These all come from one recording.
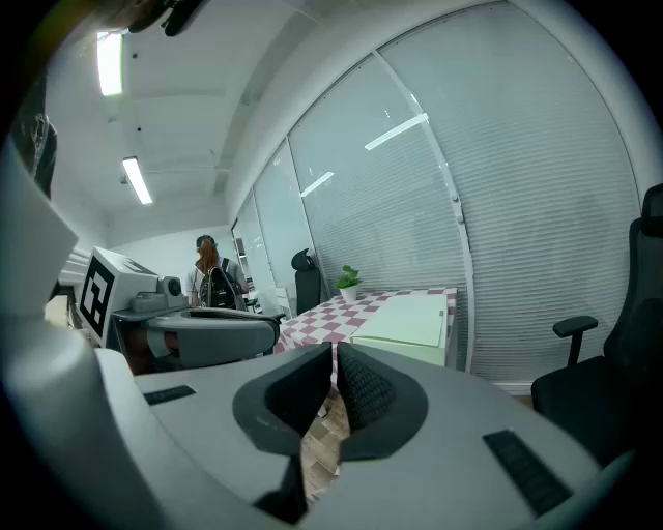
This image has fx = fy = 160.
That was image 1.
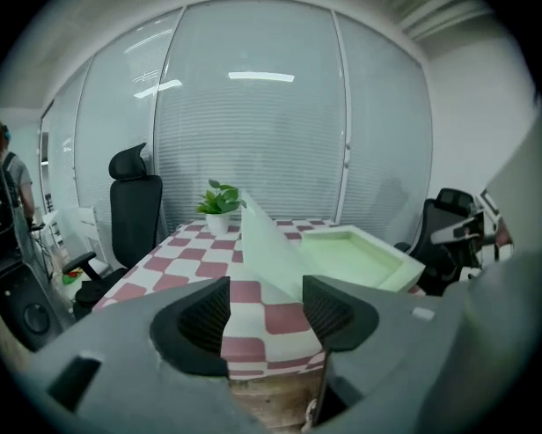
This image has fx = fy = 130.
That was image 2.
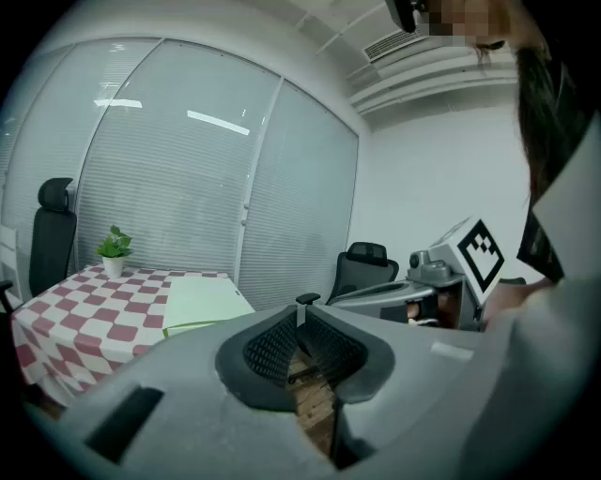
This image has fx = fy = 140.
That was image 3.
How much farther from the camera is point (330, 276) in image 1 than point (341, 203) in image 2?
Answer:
58.7 centimetres
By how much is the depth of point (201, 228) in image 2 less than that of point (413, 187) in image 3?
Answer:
58.7 centimetres
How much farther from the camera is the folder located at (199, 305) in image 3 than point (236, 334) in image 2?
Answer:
15.6 centimetres
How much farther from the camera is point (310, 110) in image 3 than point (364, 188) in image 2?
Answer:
30.8 centimetres
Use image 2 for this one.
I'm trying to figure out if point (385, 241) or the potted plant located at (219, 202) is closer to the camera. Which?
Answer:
the potted plant located at (219, 202)
